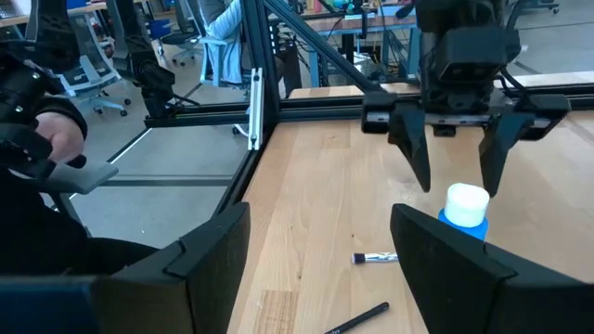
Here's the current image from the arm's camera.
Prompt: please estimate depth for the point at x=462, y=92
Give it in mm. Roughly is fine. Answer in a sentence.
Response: The distance from the camera to the point at x=462, y=92 is 291 mm.

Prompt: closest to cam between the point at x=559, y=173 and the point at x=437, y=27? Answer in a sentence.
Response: In the depth comparison of the point at x=559, y=173 and the point at x=437, y=27, the closer one is the point at x=437, y=27.

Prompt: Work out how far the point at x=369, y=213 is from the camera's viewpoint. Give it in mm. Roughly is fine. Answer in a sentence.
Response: The range from the camera to the point at x=369, y=213 is 351 mm.

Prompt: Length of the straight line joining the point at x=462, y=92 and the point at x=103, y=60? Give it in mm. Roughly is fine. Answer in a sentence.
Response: Measured in 3D, the distance from the point at x=462, y=92 to the point at x=103, y=60 is 3800 mm.

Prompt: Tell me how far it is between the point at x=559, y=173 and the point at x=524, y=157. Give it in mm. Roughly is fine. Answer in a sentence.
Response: The distance of the point at x=559, y=173 from the point at x=524, y=157 is about 44 mm.

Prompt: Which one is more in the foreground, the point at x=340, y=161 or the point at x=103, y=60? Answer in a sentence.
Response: The nearer to the camera, of the point at x=340, y=161 and the point at x=103, y=60, is the point at x=340, y=161.

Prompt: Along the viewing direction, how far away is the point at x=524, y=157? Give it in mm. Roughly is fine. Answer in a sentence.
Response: From where the picture was taken, the point at x=524, y=157 is about 409 mm away.

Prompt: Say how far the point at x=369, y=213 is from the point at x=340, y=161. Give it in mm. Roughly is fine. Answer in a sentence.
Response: The distance of the point at x=369, y=213 from the point at x=340, y=161 is about 119 mm.

